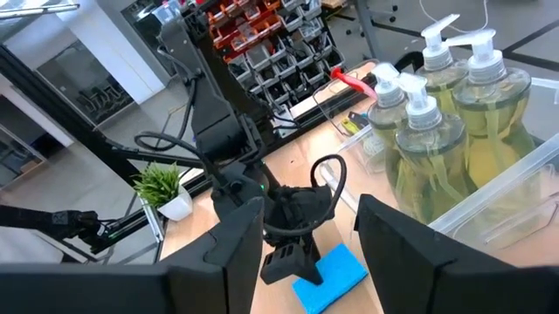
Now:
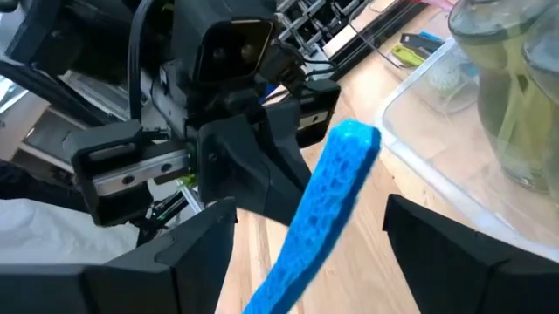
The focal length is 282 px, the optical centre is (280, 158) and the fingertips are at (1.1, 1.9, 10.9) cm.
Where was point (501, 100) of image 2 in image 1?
[396, 165]
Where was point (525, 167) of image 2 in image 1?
[409, 209]
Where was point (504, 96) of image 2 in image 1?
[397, 163]
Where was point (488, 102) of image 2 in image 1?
[390, 165]
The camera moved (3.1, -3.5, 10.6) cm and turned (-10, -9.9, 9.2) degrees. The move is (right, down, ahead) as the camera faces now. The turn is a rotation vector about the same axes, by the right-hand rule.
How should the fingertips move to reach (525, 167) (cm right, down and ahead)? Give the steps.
Match in image 1: (409, 209)
Lens distortion: small
With the camera's turn undone = (409, 209) rotated by (10, 9.9, -9.2) degrees = (475, 135)
Shift in x = 475 - 525 = -50 px
Pixels from centre = 475 - 280 = 195 px
Depth = (focal length · move right - pixels from centre · move ahead) / shift = (282 · 3.1 - 195 · 10.6) / (-50) = (874.2 - 2067) / (-50) = -1192.8 / (-50) = 23.9 cm
Right of the camera ≈ 21.0 cm
Down from the camera ≈ 0.7 cm
Offset = (right, down, depth) - fingertips = (21.0, 0.7, 23.9) - (1.1, 1.9, 10.9) = (19.9, -1.2, 13.0) cm
Would closing now pinch that exact spot? no
